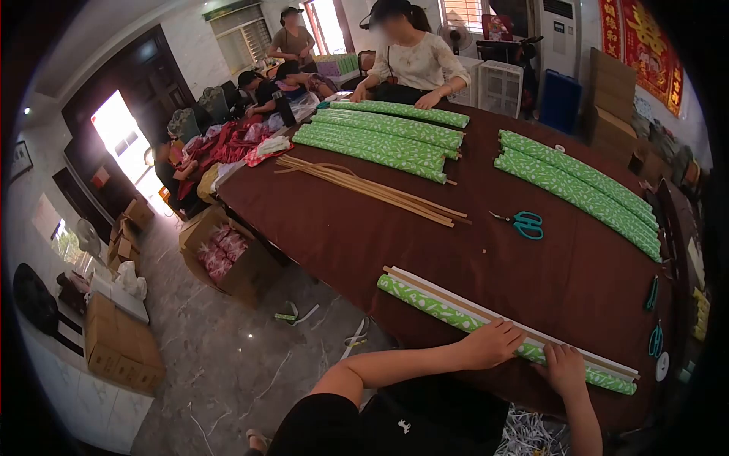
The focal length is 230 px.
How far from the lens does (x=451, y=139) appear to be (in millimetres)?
669

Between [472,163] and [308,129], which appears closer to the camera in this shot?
[472,163]

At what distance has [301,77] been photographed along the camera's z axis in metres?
1.605

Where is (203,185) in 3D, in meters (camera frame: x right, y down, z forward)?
(-1.293, -0.349, 1.537)

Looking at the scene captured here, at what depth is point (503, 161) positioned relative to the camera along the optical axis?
598mm

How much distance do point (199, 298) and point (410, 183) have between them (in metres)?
1.861

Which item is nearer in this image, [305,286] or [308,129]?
[308,129]

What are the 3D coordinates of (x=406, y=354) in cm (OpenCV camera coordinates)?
(7.0, 20.7, 34.3)

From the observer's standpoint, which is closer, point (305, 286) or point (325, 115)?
point (325, 115)

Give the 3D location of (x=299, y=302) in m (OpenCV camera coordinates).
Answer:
(-0.397, 0.458, 1.357)

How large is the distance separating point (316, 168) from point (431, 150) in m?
0.395

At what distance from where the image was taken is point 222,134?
1.952m

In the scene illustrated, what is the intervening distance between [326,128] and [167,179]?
1.853m

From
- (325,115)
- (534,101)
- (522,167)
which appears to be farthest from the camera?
(534,101)

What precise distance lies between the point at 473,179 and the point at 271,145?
83.7 centimetres

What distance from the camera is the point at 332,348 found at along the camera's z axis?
112.8 centimetres

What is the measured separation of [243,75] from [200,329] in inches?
101.91

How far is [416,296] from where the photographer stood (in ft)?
1.393

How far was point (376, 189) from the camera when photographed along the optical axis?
654 mm

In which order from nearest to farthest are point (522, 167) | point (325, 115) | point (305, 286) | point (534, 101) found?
point (522, 167), point (325, 115), point (305, 286), point (534, 101)

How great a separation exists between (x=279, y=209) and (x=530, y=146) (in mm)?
842

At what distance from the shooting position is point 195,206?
6.316 feet

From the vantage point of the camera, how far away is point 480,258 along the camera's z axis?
0.466 m
